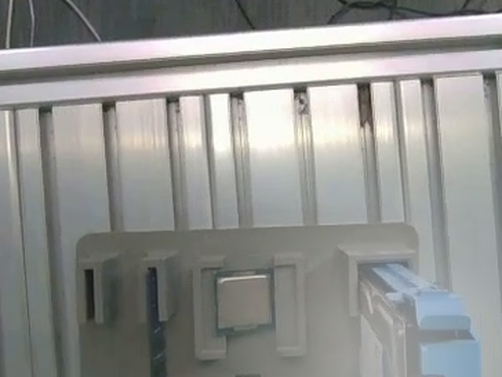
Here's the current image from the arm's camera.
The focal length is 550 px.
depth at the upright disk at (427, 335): 7.0 inches
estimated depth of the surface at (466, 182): 13.1 inches
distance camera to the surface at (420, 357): 6.9 inches
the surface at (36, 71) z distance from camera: 13.9 inches
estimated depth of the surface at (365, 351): 10.8 inches
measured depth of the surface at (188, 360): 13.1 inches
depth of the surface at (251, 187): 13.5 inches
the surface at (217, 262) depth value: 12.7 inches
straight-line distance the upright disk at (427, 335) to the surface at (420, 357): 0.3 inches
